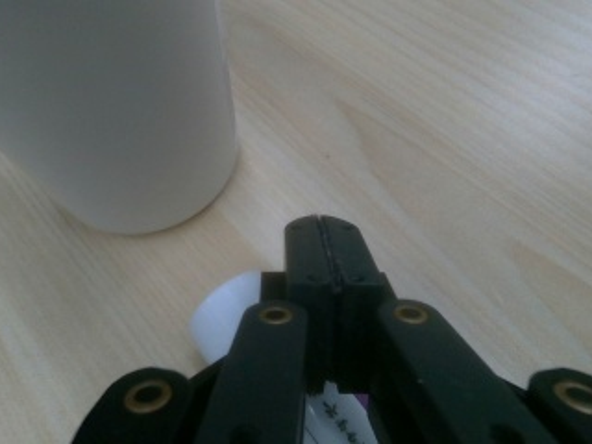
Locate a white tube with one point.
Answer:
(226, 315)

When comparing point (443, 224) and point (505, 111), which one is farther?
point (505, 111)

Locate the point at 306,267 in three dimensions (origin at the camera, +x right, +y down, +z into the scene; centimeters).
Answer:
(0.2, 0.9, 8.4)

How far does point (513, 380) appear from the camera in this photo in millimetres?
124

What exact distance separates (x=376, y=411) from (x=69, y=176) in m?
0.096

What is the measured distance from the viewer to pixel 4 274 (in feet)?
0.449

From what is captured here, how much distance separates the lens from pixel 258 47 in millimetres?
187

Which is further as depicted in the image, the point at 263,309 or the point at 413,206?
the point at 413,206

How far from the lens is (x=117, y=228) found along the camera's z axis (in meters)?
0.137

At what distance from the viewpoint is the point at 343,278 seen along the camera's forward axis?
80 millimetres

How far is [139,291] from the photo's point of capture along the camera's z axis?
0.135 metres

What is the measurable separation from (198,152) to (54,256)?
0.067 metres

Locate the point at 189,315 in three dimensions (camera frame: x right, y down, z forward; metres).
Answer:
(-0.035, 0.031, 0.132)

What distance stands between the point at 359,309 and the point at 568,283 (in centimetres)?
9.9

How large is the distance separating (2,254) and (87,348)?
0.051 metres

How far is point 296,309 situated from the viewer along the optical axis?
7.3 cm

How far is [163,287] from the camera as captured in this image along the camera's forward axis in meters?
0.136
